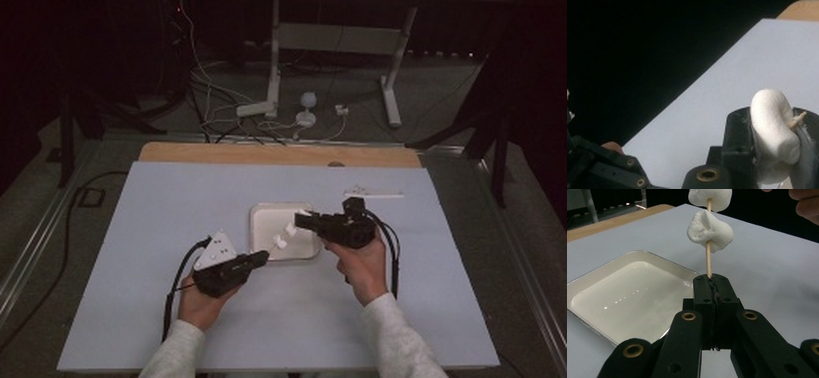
**Question:** Is the point at (679,121) nearer than 1 metre to the camera or not? Return a boolean.
**Answer:** True

**Question:** In this photo, does the point at (624,76) lie less than 0.53 metres from the point the shot was taken from? Return a boolean.
**Answer:** False

**Question:** Checking: how far is the point at (712,184) from my camera right now in meters?
**Answer:** 0.066

**Question:** How far does the point at (588,45) lie from the point of view of this shot in meters?
**Answer:** 0.941

